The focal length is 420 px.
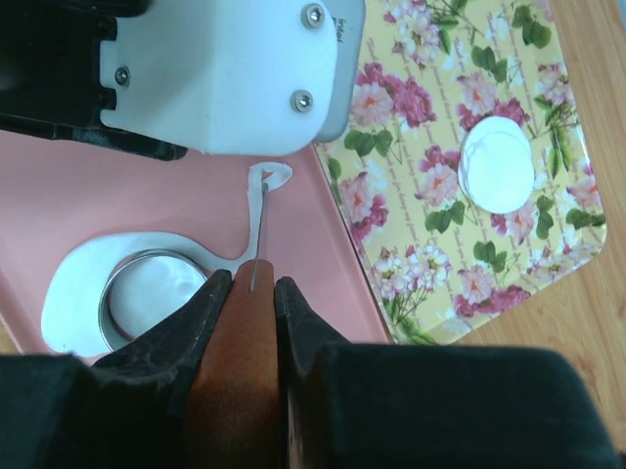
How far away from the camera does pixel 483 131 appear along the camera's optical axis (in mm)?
330

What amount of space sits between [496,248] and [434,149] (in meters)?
0.100

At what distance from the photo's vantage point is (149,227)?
0.863ft

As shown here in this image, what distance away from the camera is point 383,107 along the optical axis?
309mm

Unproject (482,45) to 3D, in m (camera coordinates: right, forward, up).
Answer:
(0.128, 0.331, 0.144)

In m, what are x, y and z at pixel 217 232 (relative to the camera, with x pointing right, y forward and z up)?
(-0.065, 0.279, 0.002)

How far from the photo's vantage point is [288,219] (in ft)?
0.964

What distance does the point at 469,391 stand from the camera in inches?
1.55

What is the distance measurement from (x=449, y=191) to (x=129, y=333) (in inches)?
10.01

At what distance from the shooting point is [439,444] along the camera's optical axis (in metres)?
0.035

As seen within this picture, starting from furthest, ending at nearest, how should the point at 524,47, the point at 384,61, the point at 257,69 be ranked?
the point at 524,47
the point at 384,61
the point at 257,69

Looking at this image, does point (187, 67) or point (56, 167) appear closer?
point (187, 67)

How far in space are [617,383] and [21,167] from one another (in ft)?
1.750

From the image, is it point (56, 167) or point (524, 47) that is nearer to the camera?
point (56, 167)

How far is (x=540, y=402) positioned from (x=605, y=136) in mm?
430

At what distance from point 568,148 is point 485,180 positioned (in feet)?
0.298

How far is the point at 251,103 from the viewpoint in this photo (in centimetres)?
9.9

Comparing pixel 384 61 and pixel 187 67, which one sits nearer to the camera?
pixel 187 67

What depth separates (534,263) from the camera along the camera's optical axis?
37.3cm

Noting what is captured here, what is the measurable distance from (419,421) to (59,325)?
0.900ft

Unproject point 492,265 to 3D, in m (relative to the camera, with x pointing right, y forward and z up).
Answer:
(0.145, 0.358, -0.025)

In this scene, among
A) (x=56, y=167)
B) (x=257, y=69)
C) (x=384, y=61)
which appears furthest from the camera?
(x=384, y=61)

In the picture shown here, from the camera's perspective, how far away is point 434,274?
1.116 ft
